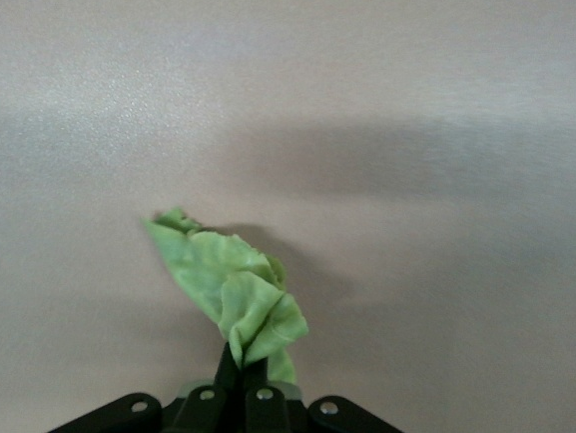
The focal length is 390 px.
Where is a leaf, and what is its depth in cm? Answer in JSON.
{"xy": [232, 291], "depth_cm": 14.4}
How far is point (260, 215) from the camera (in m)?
0.175
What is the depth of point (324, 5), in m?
0.154
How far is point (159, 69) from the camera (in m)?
0.161
